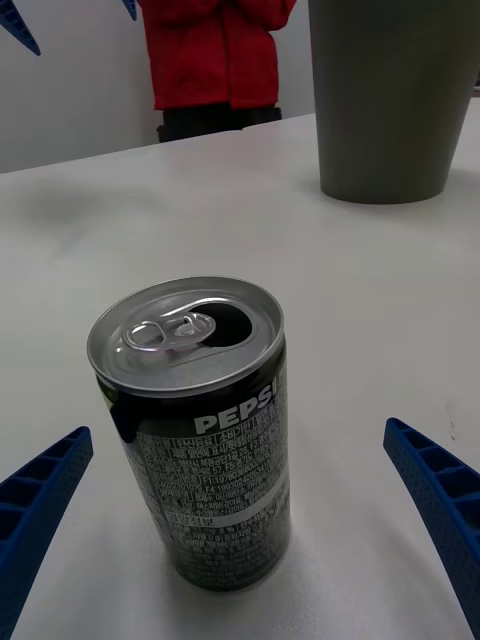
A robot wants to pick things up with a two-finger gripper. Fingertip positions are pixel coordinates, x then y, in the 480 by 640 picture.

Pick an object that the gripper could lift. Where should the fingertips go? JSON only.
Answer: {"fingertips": [[78, 425], [315, 380]]}

